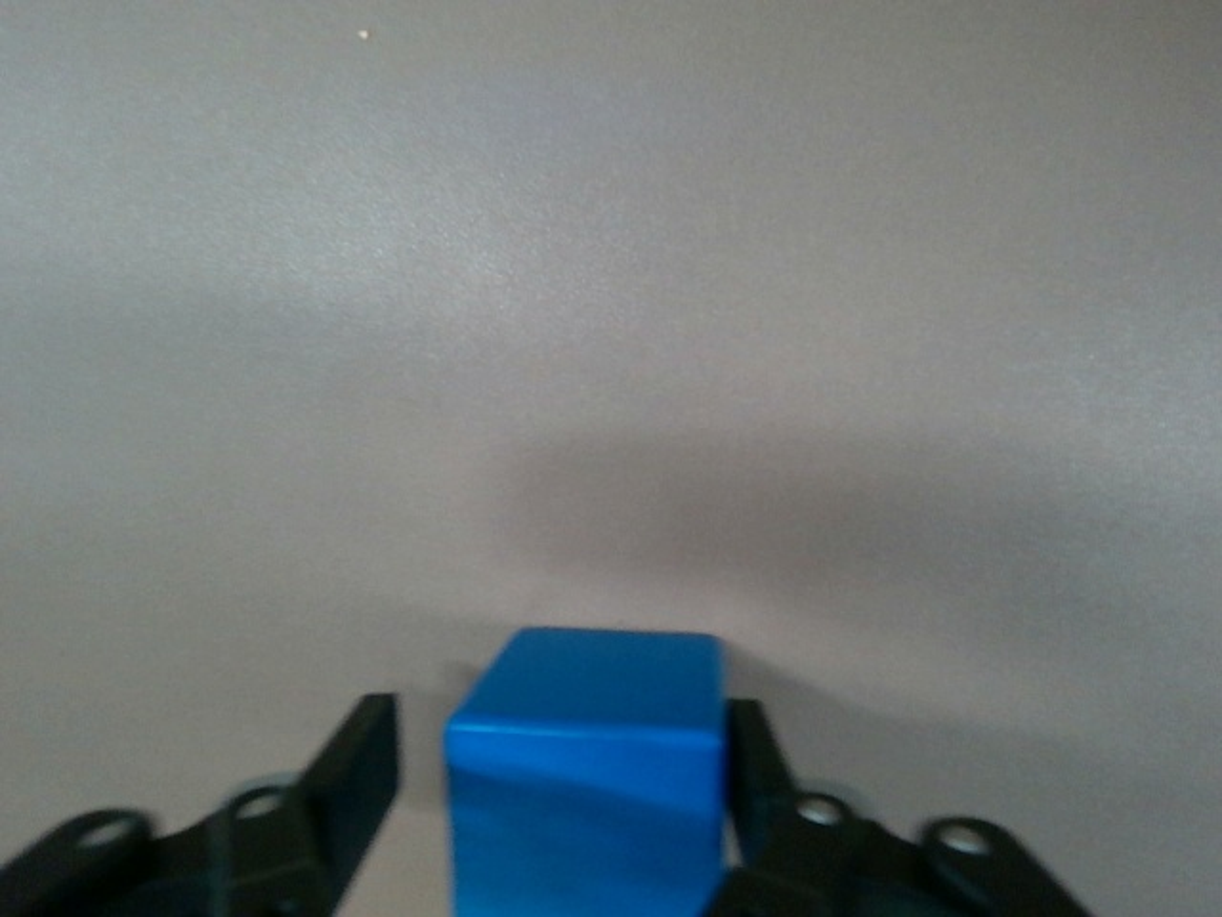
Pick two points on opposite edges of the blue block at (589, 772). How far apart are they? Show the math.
Actual size: about 4.8 cm
Edges: (449, 772), (722, 772)
Size in pixels = 722 - 449 = 273 px
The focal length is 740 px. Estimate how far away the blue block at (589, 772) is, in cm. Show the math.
Distance = focal length * actual size / size in pixels = 740 * 4.8 / 273 = 13.0 cm
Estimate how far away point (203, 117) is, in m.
0.170
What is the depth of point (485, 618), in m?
0.176
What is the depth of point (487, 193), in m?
0.165
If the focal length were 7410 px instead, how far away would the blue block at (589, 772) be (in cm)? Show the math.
Distance = focal length * actual size / size in pixels = 7410 * 4.8 / 273 = 130.3 cm
